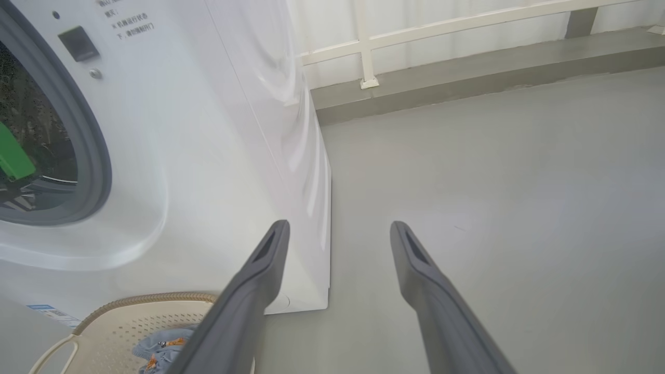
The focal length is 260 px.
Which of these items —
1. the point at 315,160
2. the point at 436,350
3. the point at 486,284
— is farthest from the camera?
the point at 315,160

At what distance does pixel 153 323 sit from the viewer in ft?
1.476

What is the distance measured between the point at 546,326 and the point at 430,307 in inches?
18.05

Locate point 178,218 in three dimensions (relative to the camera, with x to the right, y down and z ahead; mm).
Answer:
(-177, 14, 293)

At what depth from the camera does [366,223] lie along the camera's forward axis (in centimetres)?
61.8

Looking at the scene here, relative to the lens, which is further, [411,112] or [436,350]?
[411,112]

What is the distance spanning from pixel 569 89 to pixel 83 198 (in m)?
1.287

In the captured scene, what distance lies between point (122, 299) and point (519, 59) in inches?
53.97

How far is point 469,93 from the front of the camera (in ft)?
3.073

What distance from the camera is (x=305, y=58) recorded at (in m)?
0.996

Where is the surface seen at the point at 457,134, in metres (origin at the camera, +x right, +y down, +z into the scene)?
(0.392, -0.227, 0.790)

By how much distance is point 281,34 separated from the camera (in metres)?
0.435

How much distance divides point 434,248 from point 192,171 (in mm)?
457

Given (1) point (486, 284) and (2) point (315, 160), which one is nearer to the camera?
(1) point (486, 284)

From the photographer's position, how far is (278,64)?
1.265 feet

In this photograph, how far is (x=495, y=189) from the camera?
59.6 cm

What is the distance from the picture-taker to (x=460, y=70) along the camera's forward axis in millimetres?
973

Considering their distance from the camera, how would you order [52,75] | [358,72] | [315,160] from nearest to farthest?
[52,75] < [315,160] < [358,72]

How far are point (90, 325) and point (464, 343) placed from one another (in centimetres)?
58.1

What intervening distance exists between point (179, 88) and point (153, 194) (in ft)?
0.484

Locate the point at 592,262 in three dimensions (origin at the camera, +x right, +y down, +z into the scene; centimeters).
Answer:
(45.7, 9.8, 42.7)

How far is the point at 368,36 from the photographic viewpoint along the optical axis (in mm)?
954

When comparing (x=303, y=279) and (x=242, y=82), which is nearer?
(x=242, y=82)
